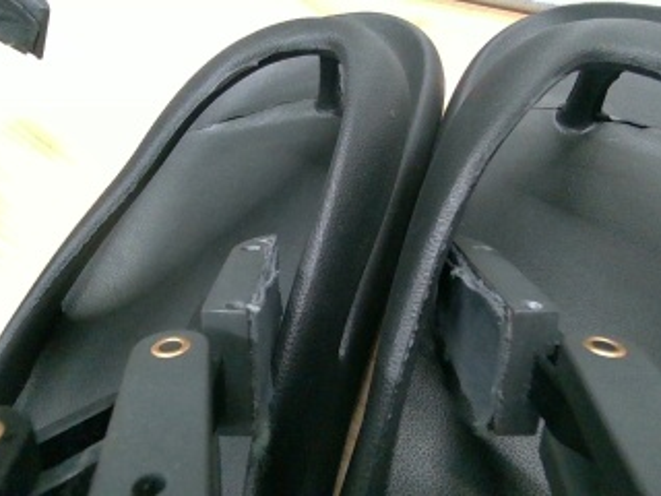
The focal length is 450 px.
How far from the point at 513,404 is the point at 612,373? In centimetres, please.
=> 1.5 cm
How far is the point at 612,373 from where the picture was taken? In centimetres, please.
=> 6.3 cm
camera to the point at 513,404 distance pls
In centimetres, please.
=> 7.2 cm
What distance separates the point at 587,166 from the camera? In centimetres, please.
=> 15.1 cm
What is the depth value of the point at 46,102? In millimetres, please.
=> 259 mm
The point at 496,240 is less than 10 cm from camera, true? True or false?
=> False
